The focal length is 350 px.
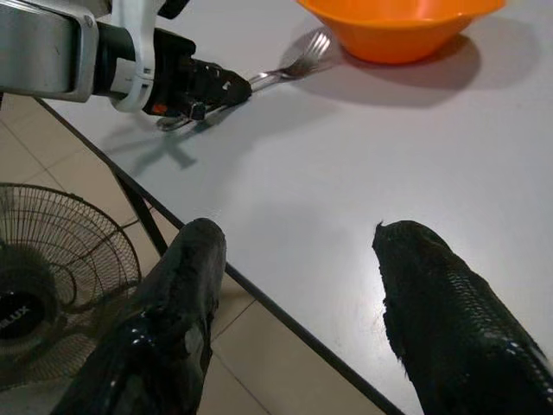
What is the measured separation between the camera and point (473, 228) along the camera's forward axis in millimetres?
198

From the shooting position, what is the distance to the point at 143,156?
280 millimetres

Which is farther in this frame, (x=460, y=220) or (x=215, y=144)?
(x=215, y=144)

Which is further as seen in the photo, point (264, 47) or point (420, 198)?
point (264, 47)

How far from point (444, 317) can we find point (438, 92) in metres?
0.274

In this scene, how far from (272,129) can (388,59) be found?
5.29 inches

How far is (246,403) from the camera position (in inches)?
29.98

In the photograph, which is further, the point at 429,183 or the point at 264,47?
the point at 264,47

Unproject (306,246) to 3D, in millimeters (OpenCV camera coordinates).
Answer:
(18, 25, 206)

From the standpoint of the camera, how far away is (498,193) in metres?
0.214

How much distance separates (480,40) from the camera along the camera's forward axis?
34.0 cm

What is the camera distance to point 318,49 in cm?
35.2

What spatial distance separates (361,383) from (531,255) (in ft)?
0.370

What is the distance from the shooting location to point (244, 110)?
0.299 metres

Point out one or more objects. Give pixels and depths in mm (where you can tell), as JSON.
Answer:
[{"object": "bowl", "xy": [397, 22]}, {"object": "fork", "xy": [289, 69], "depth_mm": 332}]

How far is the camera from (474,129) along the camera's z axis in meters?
0.255

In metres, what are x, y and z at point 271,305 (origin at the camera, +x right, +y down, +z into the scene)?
(-0.003, 0.055, 0.190)

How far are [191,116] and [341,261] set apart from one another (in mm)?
159
